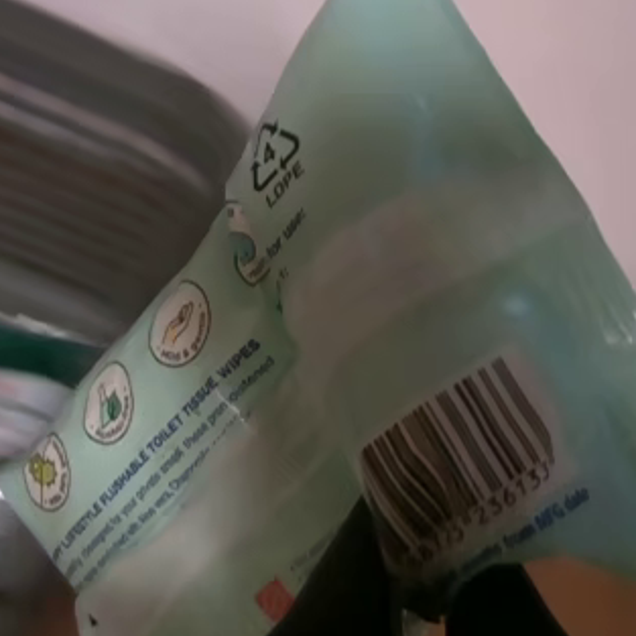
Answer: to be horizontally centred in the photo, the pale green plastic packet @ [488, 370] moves left.
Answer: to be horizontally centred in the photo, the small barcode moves left.
